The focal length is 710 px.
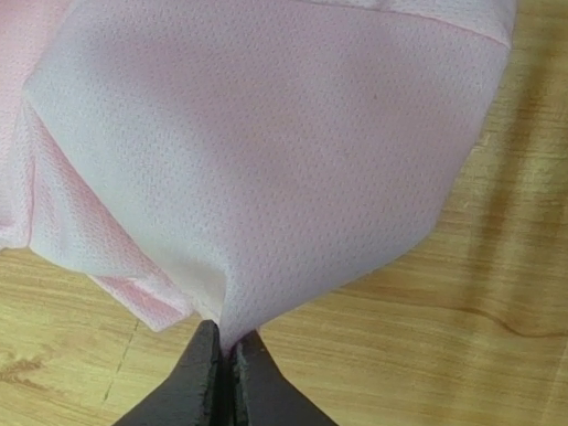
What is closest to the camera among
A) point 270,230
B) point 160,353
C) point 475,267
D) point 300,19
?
point 270,230

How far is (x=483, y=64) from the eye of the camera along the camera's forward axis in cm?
17.9

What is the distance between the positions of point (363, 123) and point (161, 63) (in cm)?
4.8

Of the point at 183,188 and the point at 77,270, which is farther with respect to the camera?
the point at 77,270

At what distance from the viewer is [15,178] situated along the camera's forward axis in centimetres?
21.2

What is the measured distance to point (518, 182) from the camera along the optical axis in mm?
193

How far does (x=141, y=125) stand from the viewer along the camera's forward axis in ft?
0.511

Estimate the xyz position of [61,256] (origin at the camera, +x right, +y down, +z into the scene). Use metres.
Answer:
(-0.067, 0.013, 0.209)

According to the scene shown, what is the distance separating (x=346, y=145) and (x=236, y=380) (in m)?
0.071

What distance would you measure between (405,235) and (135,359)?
0.347 ft

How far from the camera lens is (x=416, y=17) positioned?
17.9 centimetres

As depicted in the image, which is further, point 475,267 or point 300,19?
point 475,267

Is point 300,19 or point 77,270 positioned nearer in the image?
point 300,19

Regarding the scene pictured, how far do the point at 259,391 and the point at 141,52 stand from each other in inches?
3.69

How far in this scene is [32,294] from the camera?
22.4 centimetres

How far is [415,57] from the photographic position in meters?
0.176

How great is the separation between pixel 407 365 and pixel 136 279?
0.084 meters

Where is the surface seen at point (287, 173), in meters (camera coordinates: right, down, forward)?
(0.000, -0.008, 0.156)

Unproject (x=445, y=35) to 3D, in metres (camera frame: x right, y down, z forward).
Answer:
(0.039, -0.043, 0.179)

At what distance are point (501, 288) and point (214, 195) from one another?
94 mm

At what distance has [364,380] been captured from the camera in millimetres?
214

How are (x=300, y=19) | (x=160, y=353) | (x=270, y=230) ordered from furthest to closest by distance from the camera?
(x=160, y=353) → (x=300, y=19) → (x=270, y=230)

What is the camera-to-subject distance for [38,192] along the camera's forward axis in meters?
0.209
